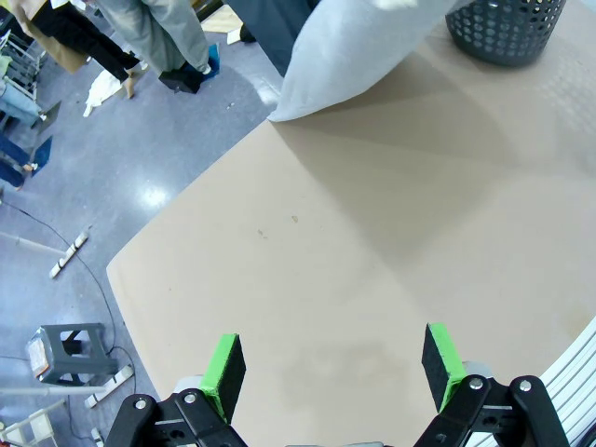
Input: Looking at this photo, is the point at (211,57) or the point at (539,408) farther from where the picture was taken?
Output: point at (211,57)
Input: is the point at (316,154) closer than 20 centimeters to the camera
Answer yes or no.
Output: No
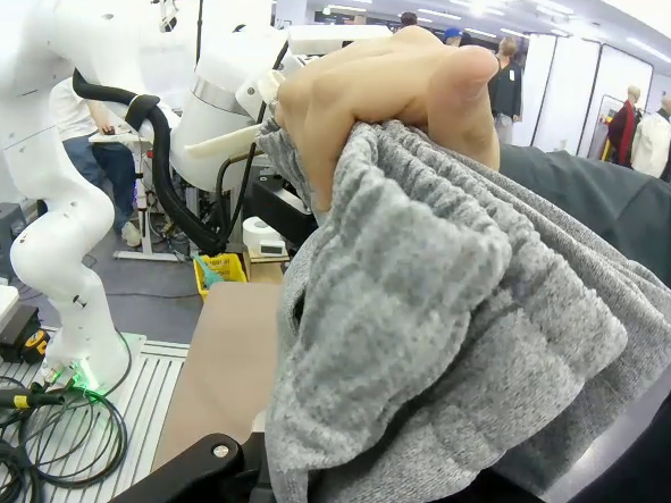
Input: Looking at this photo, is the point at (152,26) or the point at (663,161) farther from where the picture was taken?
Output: point at (663,161)
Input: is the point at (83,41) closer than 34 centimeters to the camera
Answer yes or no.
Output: No
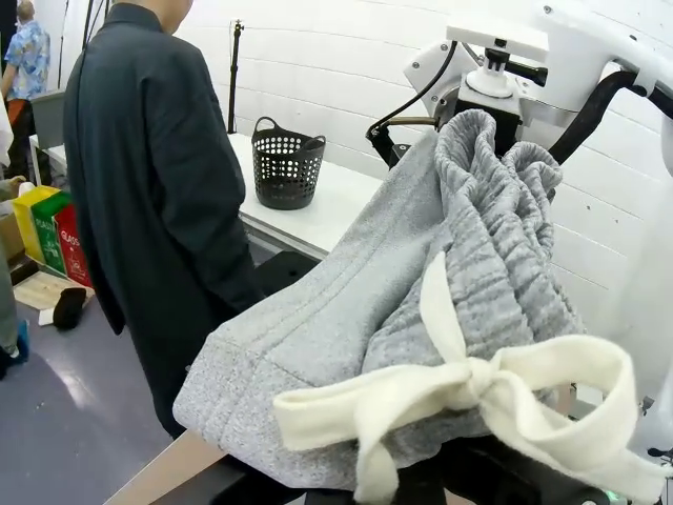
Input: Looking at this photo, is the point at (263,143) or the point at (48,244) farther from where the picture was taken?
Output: point at (48,244)
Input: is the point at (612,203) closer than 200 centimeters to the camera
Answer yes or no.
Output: Yes
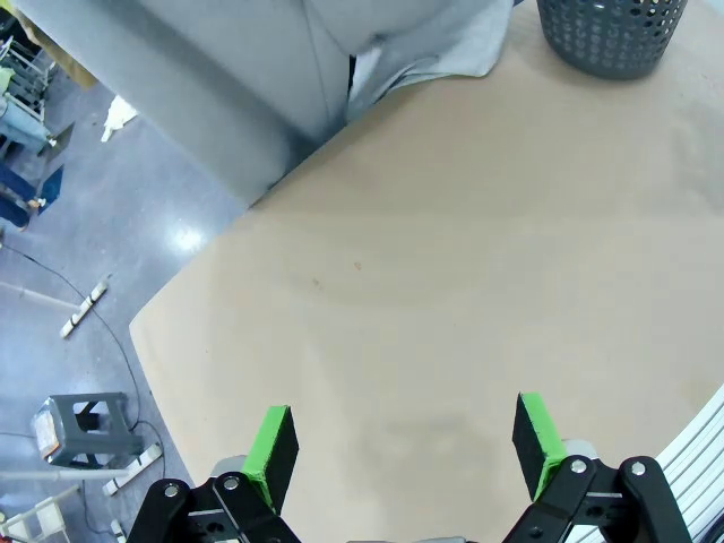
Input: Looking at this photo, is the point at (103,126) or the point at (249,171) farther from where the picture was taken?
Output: point at (103,126)
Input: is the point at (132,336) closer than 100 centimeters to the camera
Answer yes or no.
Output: Yes
